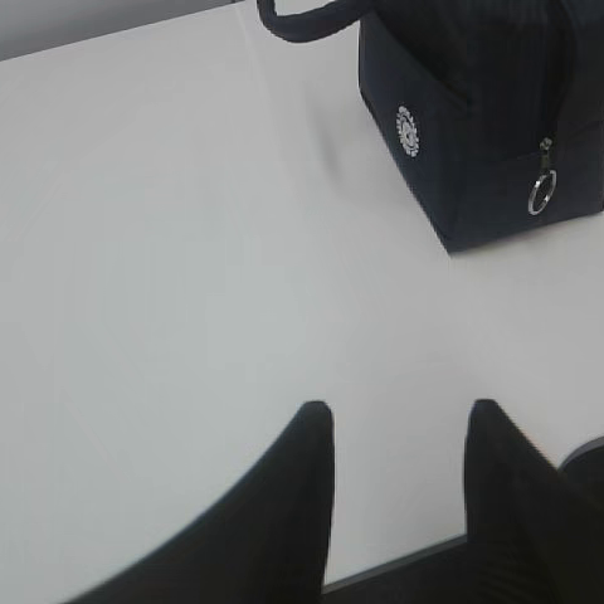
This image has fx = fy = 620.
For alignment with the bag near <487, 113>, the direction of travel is right.
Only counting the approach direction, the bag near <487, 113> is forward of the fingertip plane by 271mm.
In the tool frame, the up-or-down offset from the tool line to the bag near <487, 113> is 34mm up.
